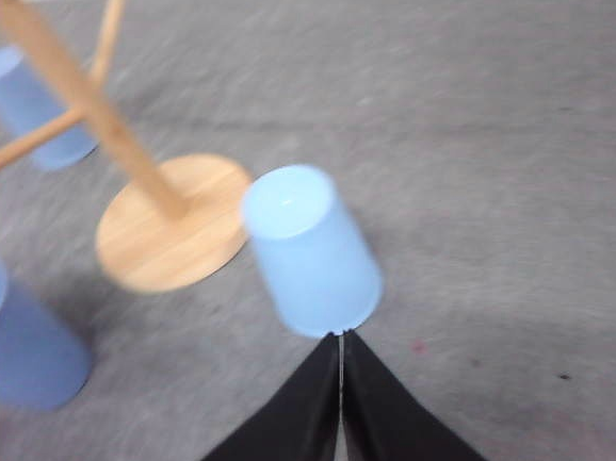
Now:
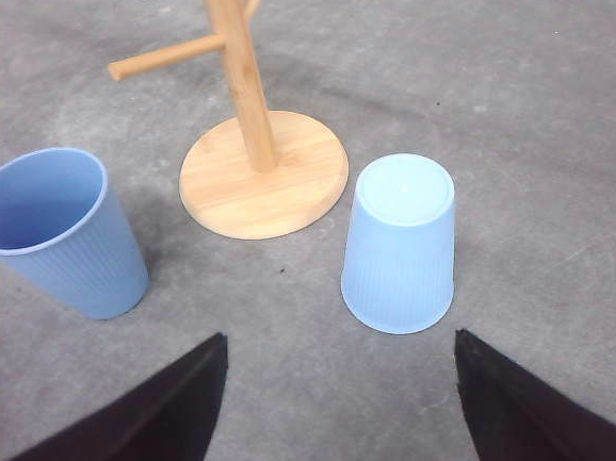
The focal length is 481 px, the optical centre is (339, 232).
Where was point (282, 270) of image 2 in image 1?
[217, 309]
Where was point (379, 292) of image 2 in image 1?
[304, 301]
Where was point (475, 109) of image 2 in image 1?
[361, 103]
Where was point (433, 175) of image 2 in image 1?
[313, 179]
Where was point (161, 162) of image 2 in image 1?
[78, 241]
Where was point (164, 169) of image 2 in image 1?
[82, 247]
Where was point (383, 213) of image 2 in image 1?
[274, 228]
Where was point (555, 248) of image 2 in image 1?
[462, 209]
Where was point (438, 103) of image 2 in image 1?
[327, 107]
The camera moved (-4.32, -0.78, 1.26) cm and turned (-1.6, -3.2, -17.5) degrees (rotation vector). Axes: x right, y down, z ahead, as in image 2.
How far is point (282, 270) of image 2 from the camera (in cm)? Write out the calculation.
Match in image 1: (217, 309)
Lens distortion: small
Corrected for the turn = (217, 309) rotated by (1.6, 3.2, 17.5) degrees = (230, 259)
Disparity in x = 230 − 282 = -52 px
Pixels from centre = 230 − 339 = -109 px
Depth = (focal length × move right − pixels from centre × move ahead) / disparity = (481 × (-4.32) − (-109) × 1.26) / (-52) = (-2077.92 − (-137.34)) / (-52) = -1940.58 / (-52) = 37.3 cm
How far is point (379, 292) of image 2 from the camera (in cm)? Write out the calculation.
Match in image 1: (304, 301)
Lens distortion: small
Corrected for the turn = (304, 301) rotated by (1.6, 3.2, 17.5) degrees = (314, 278)
Disparity in x = 314 − 379 = -65 px
Pixels from centre = 314 − 339 = -25 px
Depth = (focal length × move right − pixels from centre × move ahead) / disparity = (481 × (-4.32) − (-25) × 1.26) / (-65) = (-2077.92 − (-31.5)) / (-65) = -2046.42 / (-65) = 31.5 cm
